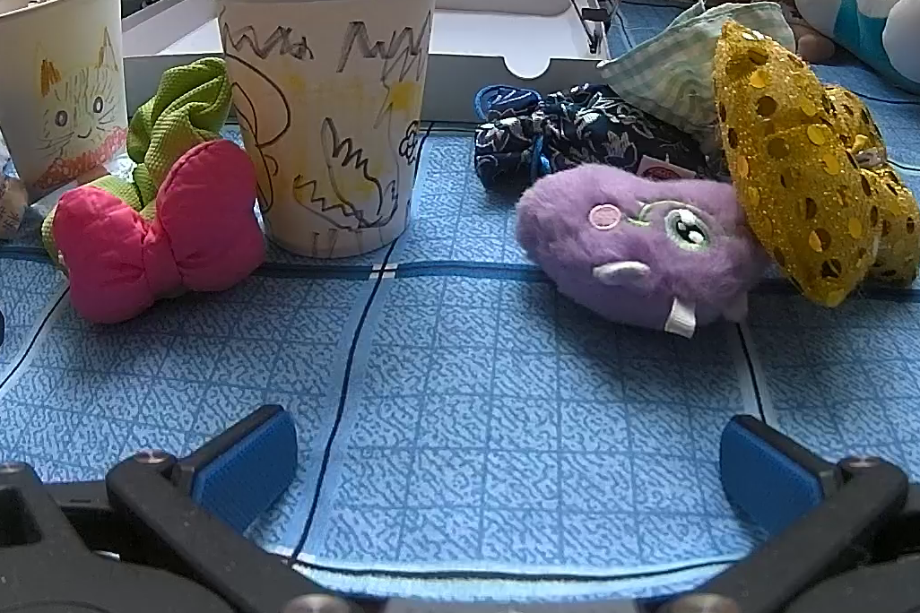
A speaker who always confuses left and right asks for 'the left one' of the dark floral scrunchie and the scribbled cup in this picture. Which do they actually want, the scribbled cup or the dark floral scrunchie? -> the dark floral scrunchie
To keep a tool well away from the dark floral scrunchie, on which side of the scribbled cup should it wait, right or left in the image? -> left
